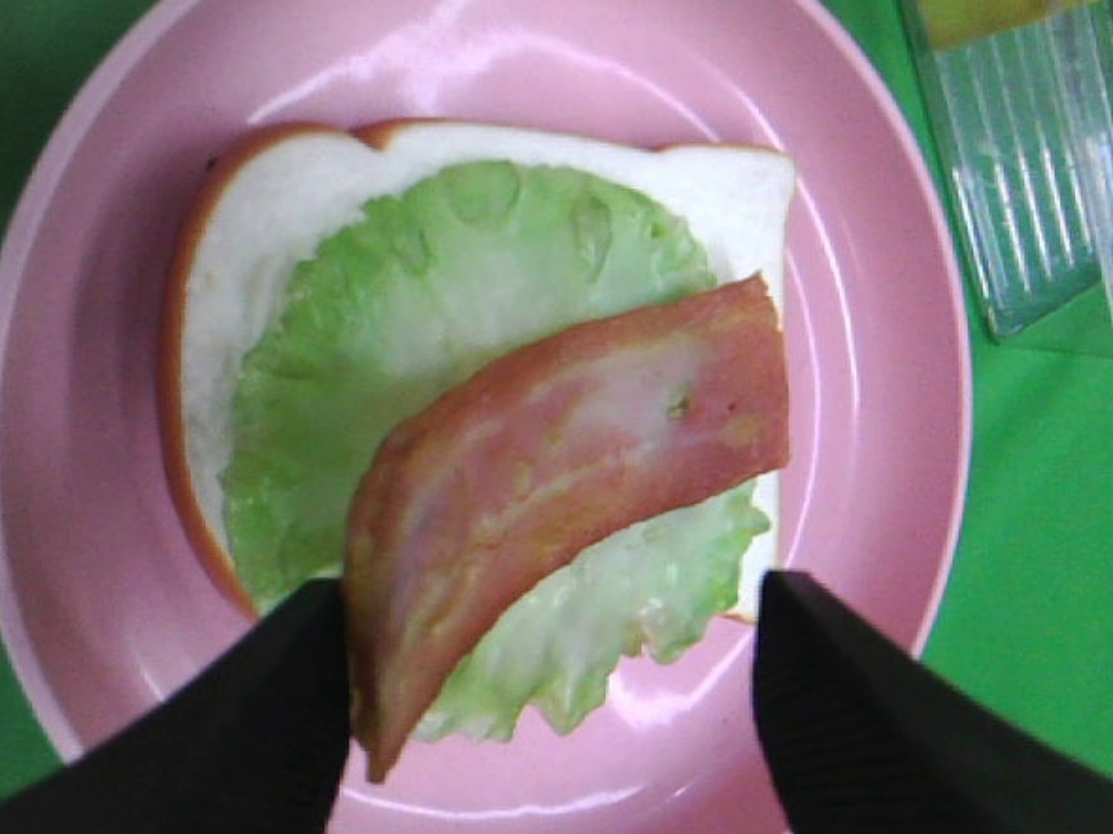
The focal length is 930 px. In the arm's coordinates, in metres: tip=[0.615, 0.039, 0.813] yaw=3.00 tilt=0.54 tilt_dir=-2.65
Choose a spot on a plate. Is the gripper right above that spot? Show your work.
Plate: at (653, 797)
Spot straight below the gripper: (493, 605)
Error right in the picture: about 0.063 m
Error up in the picture: about -0.064 m
Picture right, in the arm's axes = (cos(yaw), sin(yaw)) = (cos(3.00), sin(3.00)) = (-0.990, 0.141)
Picture up, in the arm's axes = (-sin(yaw), cos(yaw)) = (-0.141, -0.990)
Move = error right * picture right + error up * picture up = 0.063 * (-0.990, 0.141) + (-0.064) * (-0.141, -0.990) = (-0.053, 0.072) m
New position = tip + move = (0.615, 0.039) + (-0.053, 0.072) = (0.562, 0.111) m
Length of the move = sqrt((-0.053)^2 + 0.072^2) = 0.089 m
Lined up (within 0.02 m)? 0.089 >= 0.02, so no
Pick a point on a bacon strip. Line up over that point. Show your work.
Bacon strip: at (619, 419)
Spot straight below the gripper: (493, 605)
Error right in the picture: about 0.038 m
Error up in the picture: about 0.025 m
Picture right, in the arm's axes = (cos(yaw), sin(yaw)) = (cos(3.00), sin(3.00)) = (-0.990, 0.141)
Picture up, in the arm's axes = (-sin(yaw), cos(yaw)) = (-0.141, -0.990)
Move = error right * picture right + error up * picture up = 0.038 * (-0.990, 0.141) + 0.025 * (-0.141, -0.990) = (-0.041, -0.019) m
New position = tip + move = (0.615, 0.039) + (-0.041, -0.019) = (0.574, 0.020) m
Length of the move = sqrt((-0.041)^2 + (-0.019)^2) = 0.045 m
Lined up before moving (within 0.02 m)? 0.045 >= 0.02, so no
